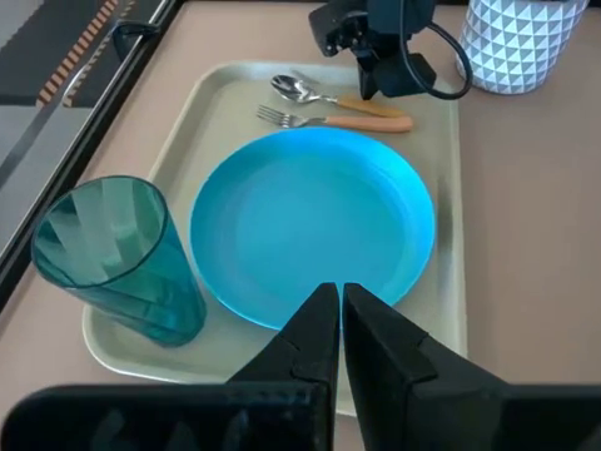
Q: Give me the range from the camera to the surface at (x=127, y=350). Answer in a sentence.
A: The distance between the lens and the surface at (x=127, y=350) is 15.1 in.
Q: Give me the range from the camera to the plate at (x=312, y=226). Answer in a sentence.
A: The distance between the lens and the plate at (x=312, y=226) is 17.4 in.
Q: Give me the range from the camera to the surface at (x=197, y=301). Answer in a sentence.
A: The distance between the lens and the surface at (x=197, y=301) is 14.3 in.
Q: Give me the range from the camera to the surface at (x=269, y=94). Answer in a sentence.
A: The distance between the lens and the surface at (x=269, y=94) is 22.8 in.
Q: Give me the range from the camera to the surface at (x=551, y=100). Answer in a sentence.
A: The distance between the lens and the surface at (x=551, y=100) is 21.3 in.
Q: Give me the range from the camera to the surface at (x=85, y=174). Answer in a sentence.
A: The distance between the lens and the surface at (x=85, y=174) is 20.4 in.
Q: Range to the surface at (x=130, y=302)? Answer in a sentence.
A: The picture puts the surface at (x=130, y=302) at a depth of 10.9 in.
